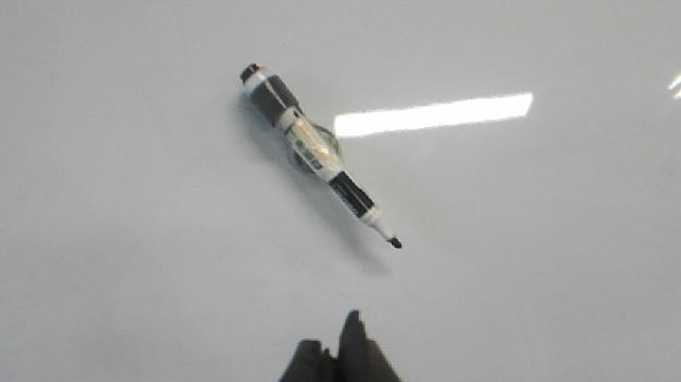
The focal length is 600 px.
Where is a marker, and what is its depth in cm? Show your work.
Pixel: (267, 90)
Edges: (247, 66), (398, 247)
Size in the image = sqrt((398 - 247)^2 + (247 - 66)^2) = 236 px
Physical size ≈ 14.0 cm
Distance = focal length * physical size / size in the image = 600 * 14.0 / 236 = 35.6 cm
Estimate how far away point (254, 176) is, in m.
0.379
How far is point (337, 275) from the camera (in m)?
0.389
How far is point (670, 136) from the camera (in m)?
0.388
